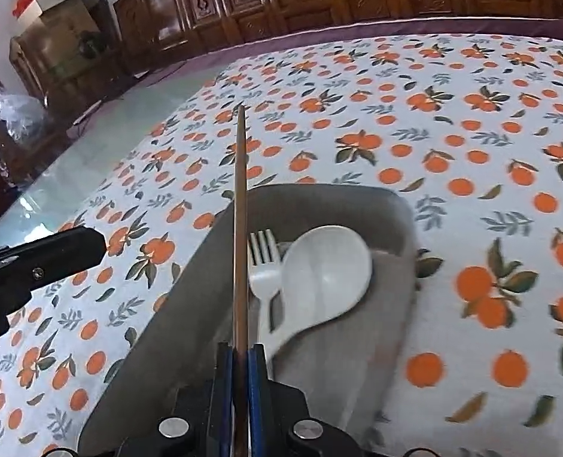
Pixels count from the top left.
> Which one is closer to the lens, the point at x=105, y=93 or the point at x=252, y=417, in this image?
point at x=252, y=417
> For this image, determine the depth of the point at x=311, y=7. In mm, please. Digits only.
1194
> I'd like to know the distance between the point at x=127, y=450 and the point at x=81, y=88. In mm, please. Digits only.
1950
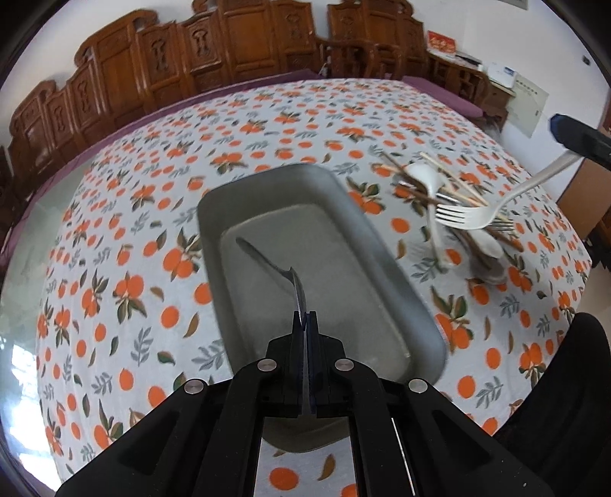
> Which one is closer to the lens, the point at x=149, y=262 or the point at x=167, y=91, in this image?
point at x=149, y=262
> For this image, determine the depth of the point at x=293, y=178. In mm, please. Digits only.
215
> I'd like to know the distance between the point at x=229, y=375 and the point at x=473, y=192. In mm, please. Digits only.
372
